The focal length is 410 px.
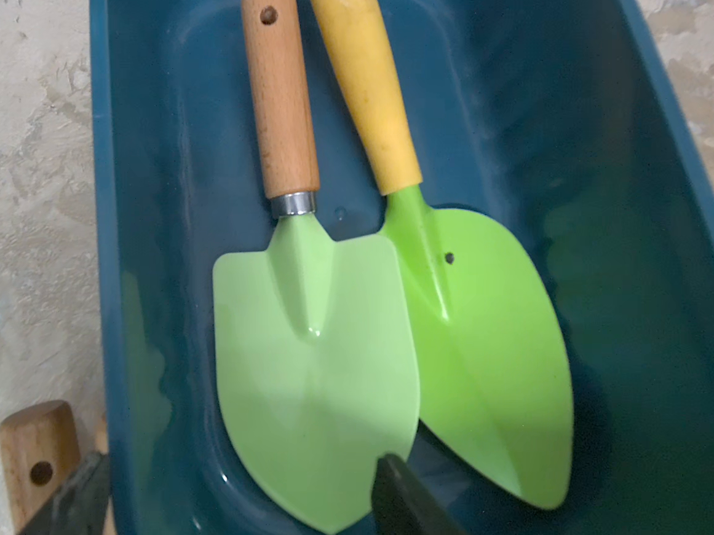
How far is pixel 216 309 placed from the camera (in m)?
0.15

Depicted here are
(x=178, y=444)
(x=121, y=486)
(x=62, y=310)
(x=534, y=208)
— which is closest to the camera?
(x=121, y=486)

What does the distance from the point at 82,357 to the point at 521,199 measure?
18.6 cm

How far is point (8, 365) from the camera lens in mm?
135

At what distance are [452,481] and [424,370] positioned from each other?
3.8 cm

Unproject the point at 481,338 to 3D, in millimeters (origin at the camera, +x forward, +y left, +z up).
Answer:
(172, -43, -24)

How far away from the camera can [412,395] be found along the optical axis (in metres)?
0.16

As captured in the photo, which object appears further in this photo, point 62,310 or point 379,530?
point 62,310

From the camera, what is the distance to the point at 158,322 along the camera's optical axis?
11.9 cm

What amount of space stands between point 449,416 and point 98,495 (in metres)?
0.12

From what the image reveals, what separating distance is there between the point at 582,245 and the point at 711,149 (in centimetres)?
10.6

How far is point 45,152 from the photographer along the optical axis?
0.15m

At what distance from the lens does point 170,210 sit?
0.15m

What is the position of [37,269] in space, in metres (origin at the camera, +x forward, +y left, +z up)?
(0.143, 0.129, -0.001)

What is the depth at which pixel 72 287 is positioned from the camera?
0.477ft

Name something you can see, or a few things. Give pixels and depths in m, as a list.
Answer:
- teal box [635,169]: 0.150 m

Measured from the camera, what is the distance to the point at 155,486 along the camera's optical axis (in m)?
0.10

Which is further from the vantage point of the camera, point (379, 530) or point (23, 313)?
point (23, 313)
